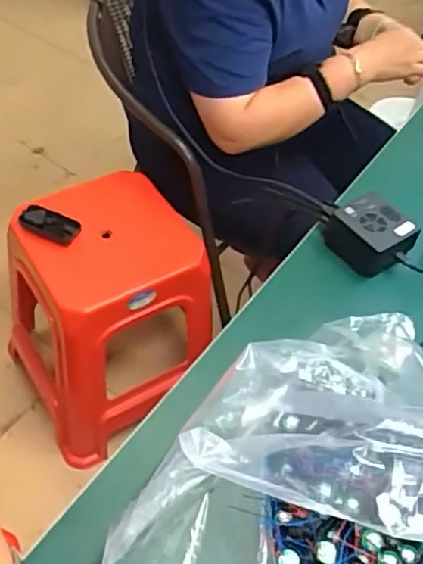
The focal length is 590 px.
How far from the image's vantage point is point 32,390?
1357mm

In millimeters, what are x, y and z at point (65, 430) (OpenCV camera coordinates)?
(-313, 316, 1239)

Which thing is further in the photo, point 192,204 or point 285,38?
point 192,204

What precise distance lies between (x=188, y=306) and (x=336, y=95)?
1.478ft

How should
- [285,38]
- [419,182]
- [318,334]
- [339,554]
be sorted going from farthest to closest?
[419,182] > [285,38] > [318,334] > [339,554]

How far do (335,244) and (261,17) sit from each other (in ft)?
1.344

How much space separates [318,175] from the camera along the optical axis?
1.159 metres

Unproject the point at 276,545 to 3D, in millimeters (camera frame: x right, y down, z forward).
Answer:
(49, 203, 461)

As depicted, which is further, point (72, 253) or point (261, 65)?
point (72, 253)

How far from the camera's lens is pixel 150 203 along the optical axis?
1134 millimetres

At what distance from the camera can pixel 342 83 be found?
38.24 inches

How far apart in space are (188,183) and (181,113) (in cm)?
15.3

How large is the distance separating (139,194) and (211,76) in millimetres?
289

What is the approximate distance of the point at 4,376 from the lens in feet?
4.638

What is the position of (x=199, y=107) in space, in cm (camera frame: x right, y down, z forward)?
(-2.2, -28.7, 98.4)

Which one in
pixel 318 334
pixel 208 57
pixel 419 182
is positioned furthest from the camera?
pixel 419 182

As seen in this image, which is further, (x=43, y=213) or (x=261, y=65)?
(x=43, y=213)

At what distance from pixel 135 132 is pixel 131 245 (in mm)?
237

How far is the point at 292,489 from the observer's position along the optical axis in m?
0.343

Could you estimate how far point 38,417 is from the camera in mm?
1356

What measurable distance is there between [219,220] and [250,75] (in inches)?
12.38

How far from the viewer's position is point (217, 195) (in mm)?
1099

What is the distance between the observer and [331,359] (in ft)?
1.843
